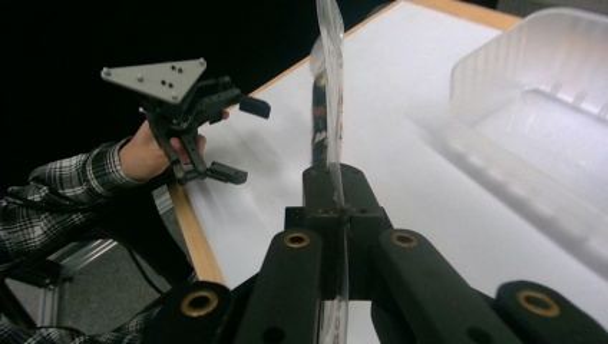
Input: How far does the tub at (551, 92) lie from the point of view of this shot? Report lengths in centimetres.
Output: 35.2 centimetres from the camera.
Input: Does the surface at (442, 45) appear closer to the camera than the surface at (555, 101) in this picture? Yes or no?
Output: No
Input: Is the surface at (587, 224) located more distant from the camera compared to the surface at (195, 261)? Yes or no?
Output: No
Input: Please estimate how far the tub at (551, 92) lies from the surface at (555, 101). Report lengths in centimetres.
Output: Around 1.2 centimetres.
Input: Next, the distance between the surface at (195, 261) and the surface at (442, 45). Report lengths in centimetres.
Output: ~45.7 centimetres
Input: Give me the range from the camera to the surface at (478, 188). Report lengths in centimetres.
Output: Around 31.8 centimetres.
